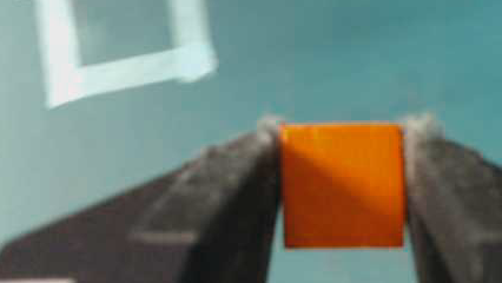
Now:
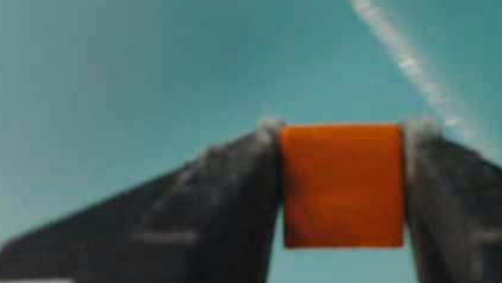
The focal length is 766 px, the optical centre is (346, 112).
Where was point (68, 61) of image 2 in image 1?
out of view
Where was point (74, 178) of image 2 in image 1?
out of view
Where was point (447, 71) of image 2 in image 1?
out of view
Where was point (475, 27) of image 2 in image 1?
out of view
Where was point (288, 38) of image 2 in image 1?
out of view
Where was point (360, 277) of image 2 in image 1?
out of view
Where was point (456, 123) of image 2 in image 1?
out of view
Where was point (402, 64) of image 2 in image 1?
out of view
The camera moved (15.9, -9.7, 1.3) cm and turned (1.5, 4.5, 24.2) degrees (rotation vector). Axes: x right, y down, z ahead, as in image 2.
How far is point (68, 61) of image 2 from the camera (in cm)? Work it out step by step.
In image 1: out of view, so can't triangulate
Estimated depth ~ 31.8 cm
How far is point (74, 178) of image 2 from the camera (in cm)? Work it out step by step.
In image 1: out of view, so can't triangulate
Estimated depth ~ 31.0 cm
